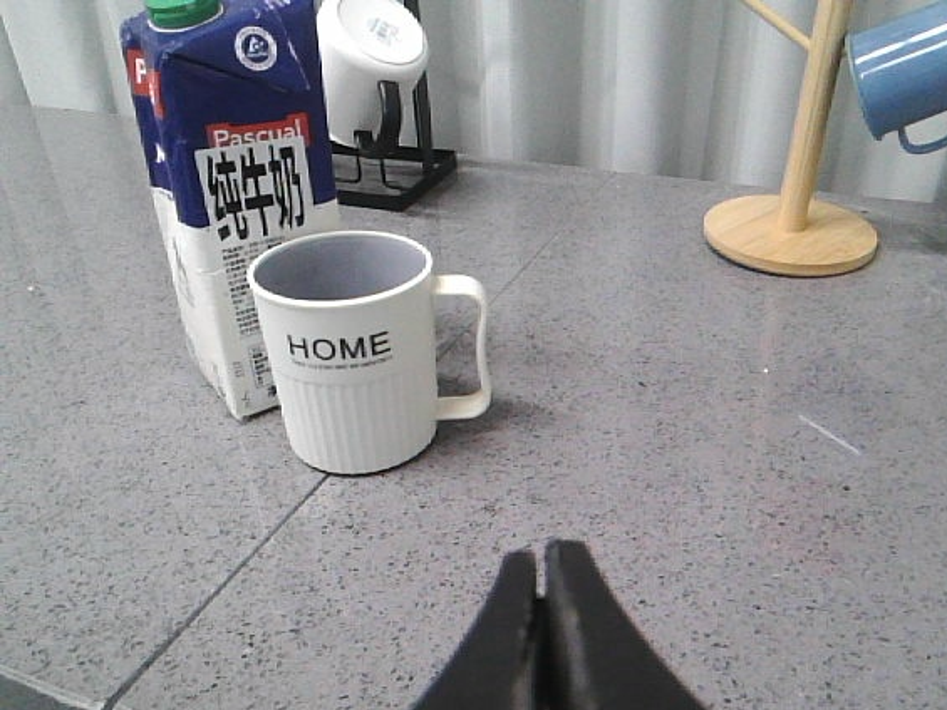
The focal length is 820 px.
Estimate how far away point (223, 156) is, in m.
0.367
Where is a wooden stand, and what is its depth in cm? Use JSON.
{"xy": [788, 233], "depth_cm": 62.1}
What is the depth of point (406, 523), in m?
0.372
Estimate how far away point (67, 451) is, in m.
0.417
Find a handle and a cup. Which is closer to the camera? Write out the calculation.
Handle: pixel (466, 406), depth ~ 42.4 cm
Cup: pixel (329, 369), depth ~ 36.5 cm
Comparison: 36.5 < 42.4
Closer: cup
